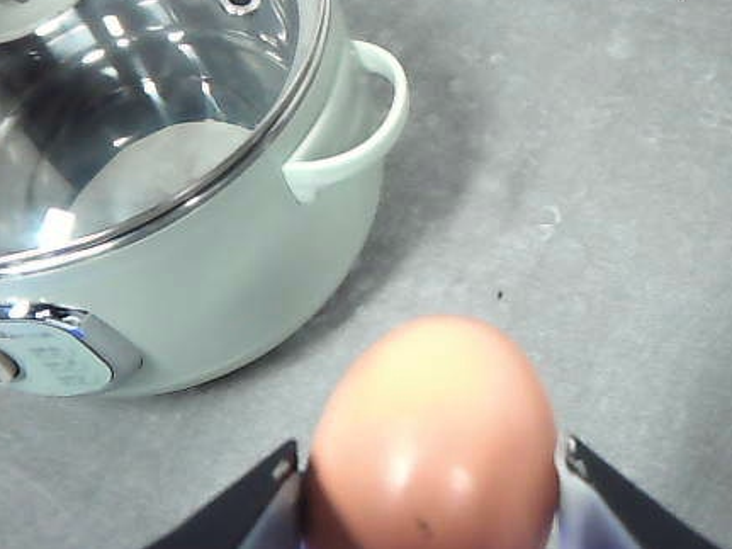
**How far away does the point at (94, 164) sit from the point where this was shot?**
Approx. 46.1 cm

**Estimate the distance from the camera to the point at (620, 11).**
Approx. 48.4 cm

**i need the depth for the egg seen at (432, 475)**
Approx. 10.8 cm

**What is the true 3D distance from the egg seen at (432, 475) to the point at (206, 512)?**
Approx. 3.1 cm

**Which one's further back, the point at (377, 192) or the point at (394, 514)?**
The point at (377, 192)

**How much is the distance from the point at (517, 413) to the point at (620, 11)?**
Approx. 43.5 cm

